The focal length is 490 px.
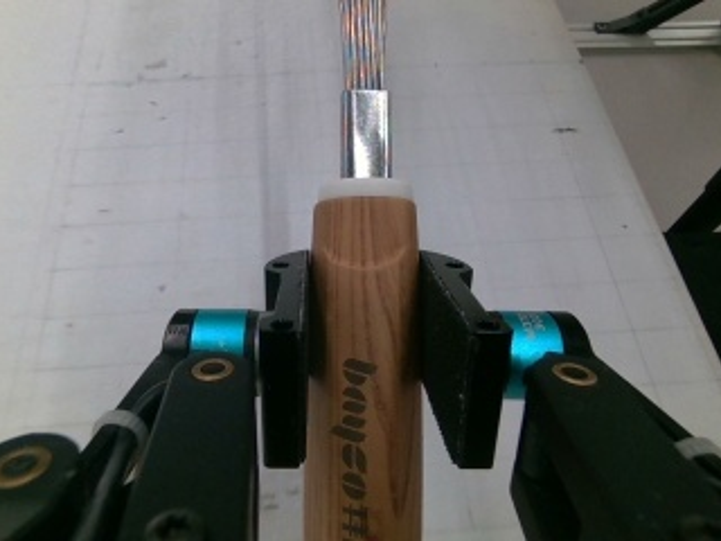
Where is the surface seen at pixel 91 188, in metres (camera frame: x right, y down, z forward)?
(-0.113, -0.034, 0.195)

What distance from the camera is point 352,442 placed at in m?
0.081

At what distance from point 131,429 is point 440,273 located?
0.053 m

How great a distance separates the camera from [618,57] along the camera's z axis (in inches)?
46.03

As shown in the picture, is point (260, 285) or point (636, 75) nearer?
point (260, 285)

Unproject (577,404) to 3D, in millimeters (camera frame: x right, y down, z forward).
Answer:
(27, 17, 64)

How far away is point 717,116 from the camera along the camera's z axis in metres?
1.120

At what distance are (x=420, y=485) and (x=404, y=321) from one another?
0.094 feet

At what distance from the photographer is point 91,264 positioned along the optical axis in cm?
18.0

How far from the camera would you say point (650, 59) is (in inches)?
46.25

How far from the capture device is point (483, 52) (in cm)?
24.8

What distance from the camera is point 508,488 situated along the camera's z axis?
160 mm

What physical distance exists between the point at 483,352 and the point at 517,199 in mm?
153

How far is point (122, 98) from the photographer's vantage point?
0.217 m

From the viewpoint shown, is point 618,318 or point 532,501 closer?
point 532,501

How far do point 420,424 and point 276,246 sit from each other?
11.7 centimetres

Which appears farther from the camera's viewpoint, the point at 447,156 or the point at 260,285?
the point at 447,156

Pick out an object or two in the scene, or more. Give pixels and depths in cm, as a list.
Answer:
- wooden handle [361, 339]: 8.3 cm
